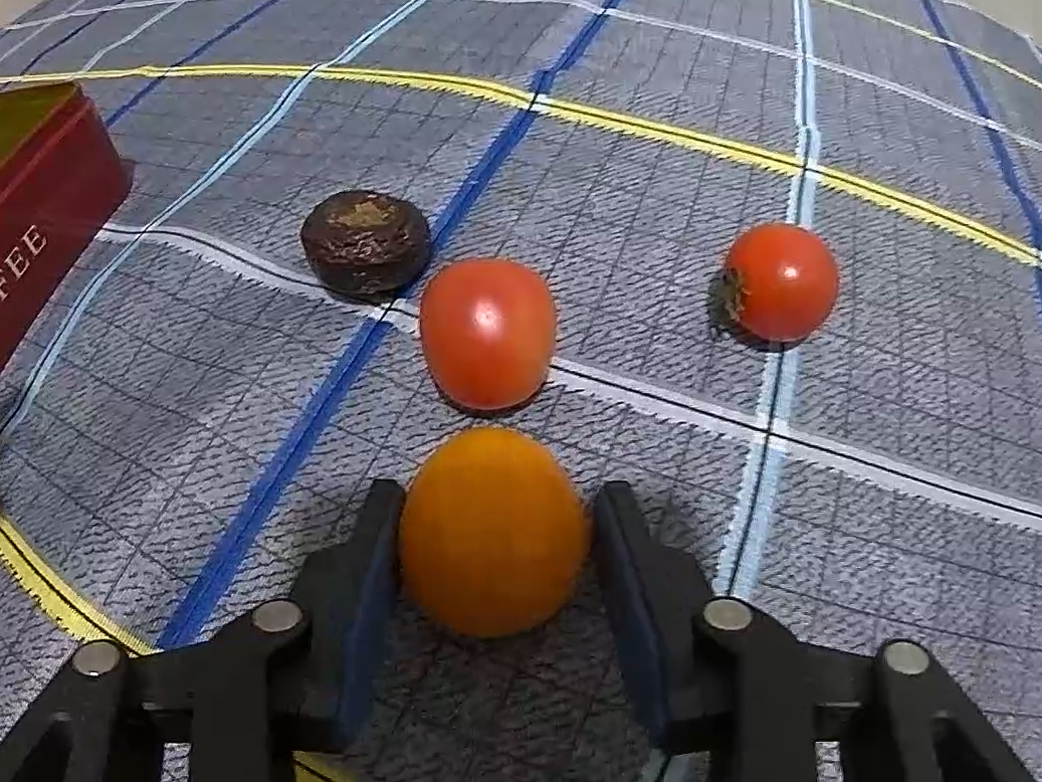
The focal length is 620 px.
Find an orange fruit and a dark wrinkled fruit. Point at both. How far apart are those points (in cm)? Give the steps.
Orange fruit: pixel (492, 531), depth ≈ 9.5 cm
Dark wrinkled fruit: pixel (366, 242), depth ≈ 15.4 cm
Gap across the image ≈ 6.4 cm
Depth gap = 15.4 − 9.5 = 5.9 cm
Total distance = √(gap across the image² + depth gap²) = √(6.4² + 5.9²) = 8.7 cm
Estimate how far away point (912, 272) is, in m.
0.164
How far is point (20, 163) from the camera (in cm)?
15.6
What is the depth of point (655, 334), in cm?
15.5
